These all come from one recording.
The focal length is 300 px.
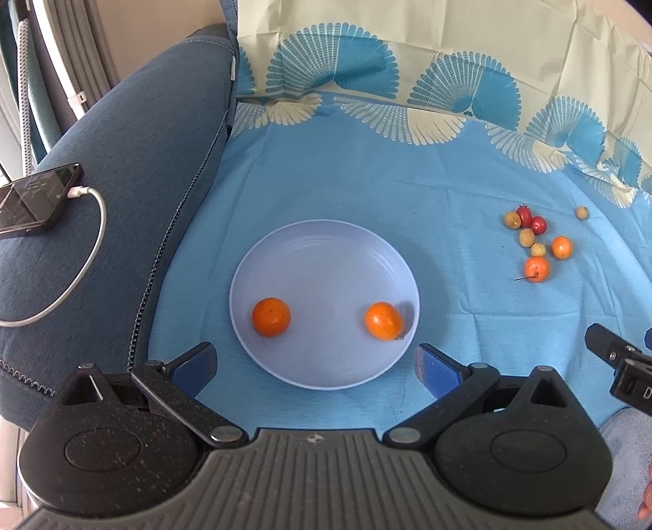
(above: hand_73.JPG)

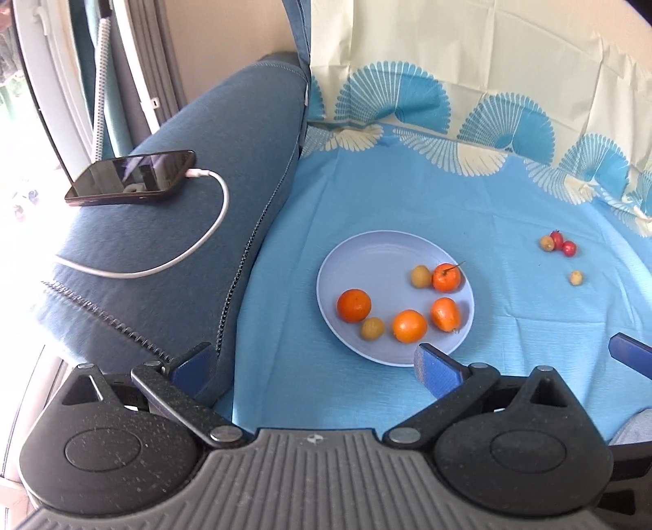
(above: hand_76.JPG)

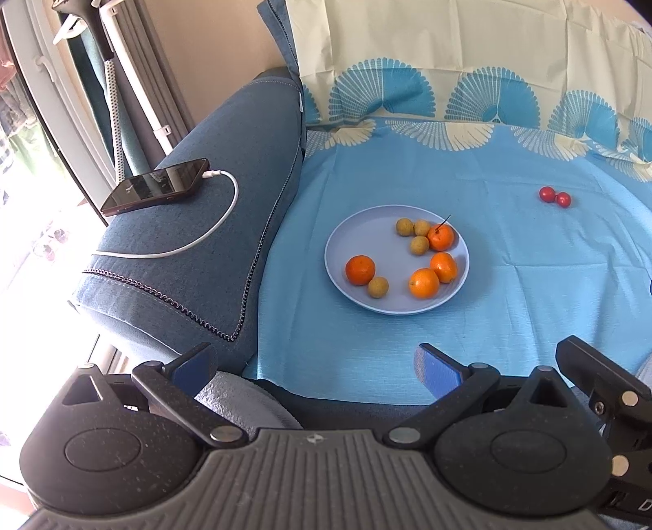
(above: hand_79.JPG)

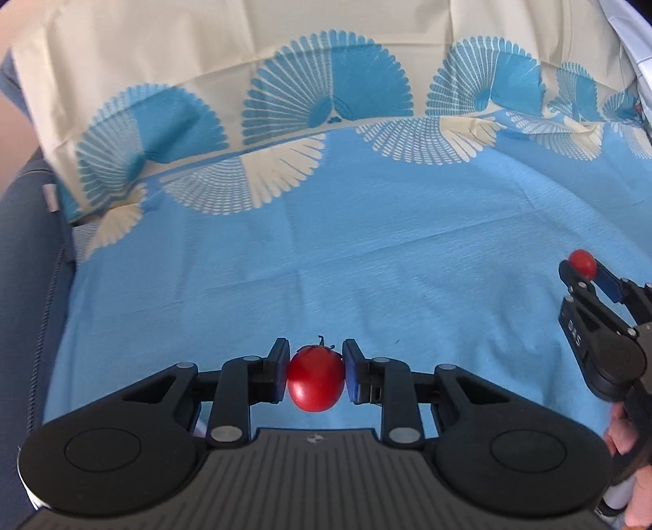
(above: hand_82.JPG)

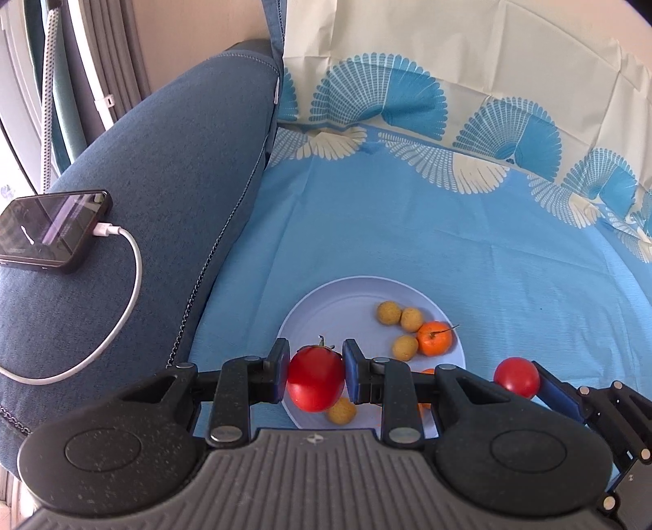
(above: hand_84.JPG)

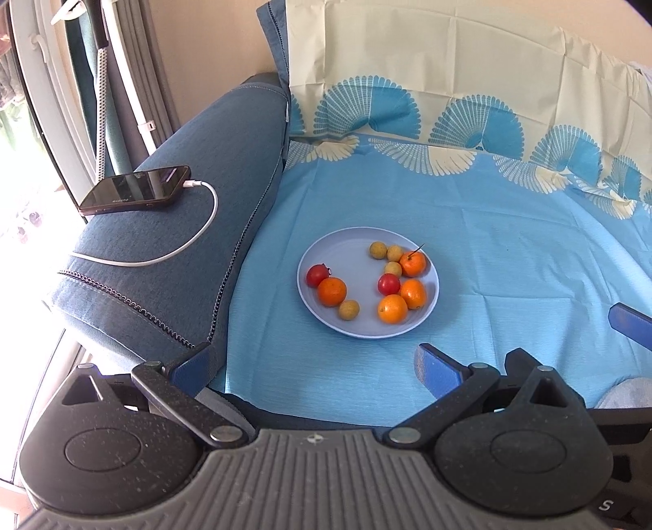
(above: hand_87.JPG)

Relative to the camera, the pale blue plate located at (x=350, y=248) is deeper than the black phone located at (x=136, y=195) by 150 mm.
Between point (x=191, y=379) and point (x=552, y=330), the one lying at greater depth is point (x=552, y=330).
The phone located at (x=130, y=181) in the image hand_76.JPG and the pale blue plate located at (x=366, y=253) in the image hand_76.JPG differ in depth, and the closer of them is the phone.
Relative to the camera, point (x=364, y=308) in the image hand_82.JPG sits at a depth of 291 mm.
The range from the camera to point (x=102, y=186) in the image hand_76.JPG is 257 mm.
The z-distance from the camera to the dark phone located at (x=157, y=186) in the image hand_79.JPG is 340 mm.
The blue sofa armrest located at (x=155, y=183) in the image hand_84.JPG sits 249 mm from the camera.
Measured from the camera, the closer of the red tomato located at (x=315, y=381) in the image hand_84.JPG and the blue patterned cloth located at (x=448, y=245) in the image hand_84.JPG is the red tomato.
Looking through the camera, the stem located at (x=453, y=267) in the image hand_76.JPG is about 367 mm away.
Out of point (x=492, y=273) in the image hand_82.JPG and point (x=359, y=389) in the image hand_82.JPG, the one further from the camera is point (x=492, y=273) in the image hand_82.JPG.
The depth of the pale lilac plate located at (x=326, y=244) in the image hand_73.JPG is 361 mm.
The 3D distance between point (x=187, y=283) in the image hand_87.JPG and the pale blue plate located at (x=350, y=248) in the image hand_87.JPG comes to 253 mm.
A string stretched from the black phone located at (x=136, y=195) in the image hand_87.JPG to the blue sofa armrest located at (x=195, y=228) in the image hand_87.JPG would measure 96 mm.
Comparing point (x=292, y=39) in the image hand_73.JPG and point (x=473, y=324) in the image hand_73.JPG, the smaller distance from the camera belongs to point (x=473, y=324) in the image hand_73.JPG.
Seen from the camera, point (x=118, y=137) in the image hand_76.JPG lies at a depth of 623 mm.
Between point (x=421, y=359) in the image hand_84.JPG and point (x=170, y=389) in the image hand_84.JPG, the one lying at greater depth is point (x=421, y=359) in the image hand_84.JPG.
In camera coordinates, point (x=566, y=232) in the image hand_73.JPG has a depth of 404 mm.
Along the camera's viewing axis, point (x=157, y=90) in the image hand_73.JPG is 328 mm out.
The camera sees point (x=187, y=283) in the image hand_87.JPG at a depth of 315 mm.
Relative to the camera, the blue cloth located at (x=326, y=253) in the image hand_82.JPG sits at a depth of 331 mm.
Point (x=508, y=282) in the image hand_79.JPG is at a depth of 362 mm.
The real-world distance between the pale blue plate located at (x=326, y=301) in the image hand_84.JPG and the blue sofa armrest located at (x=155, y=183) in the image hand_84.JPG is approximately 216 mm.
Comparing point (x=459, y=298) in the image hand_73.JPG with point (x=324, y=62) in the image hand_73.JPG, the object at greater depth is point (x=324, y=62) in the image hand_73.JPG.
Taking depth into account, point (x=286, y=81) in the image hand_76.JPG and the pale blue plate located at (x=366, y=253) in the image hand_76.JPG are 404 mm apart.
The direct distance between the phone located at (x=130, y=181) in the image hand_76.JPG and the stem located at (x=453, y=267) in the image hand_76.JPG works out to 395 mm.
